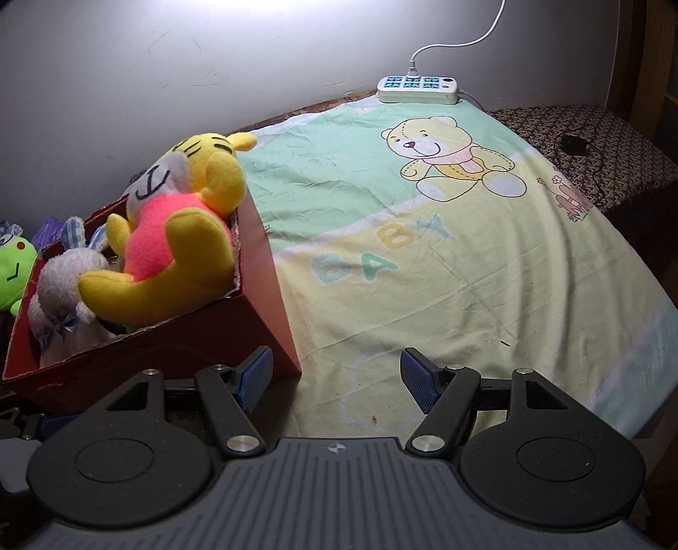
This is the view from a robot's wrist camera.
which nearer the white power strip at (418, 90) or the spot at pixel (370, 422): spot at pixel (370, 422)
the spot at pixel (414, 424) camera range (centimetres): 22.8
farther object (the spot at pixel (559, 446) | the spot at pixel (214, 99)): spot at pixel (214, 99)
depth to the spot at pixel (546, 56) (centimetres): 64.7
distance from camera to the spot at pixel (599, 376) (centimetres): 20.9
